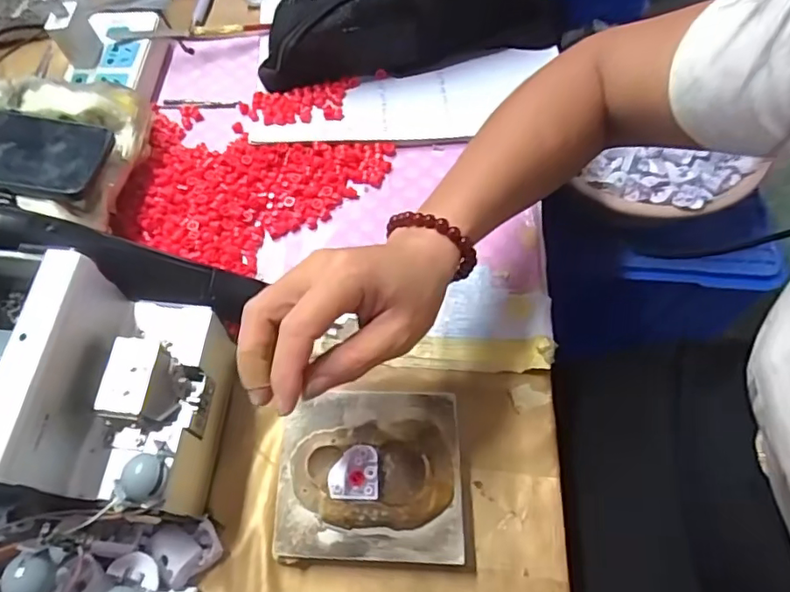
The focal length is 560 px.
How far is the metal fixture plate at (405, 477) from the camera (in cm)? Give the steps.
Endpoints: (276, 485), (463, 485)
Physical size ≈ 12.2 cm
Apparent size = 463 - 276 = 187 px
Distance = focal length · physical size / apparent size = 560 · 12.2 / 187 = 36.5 cm
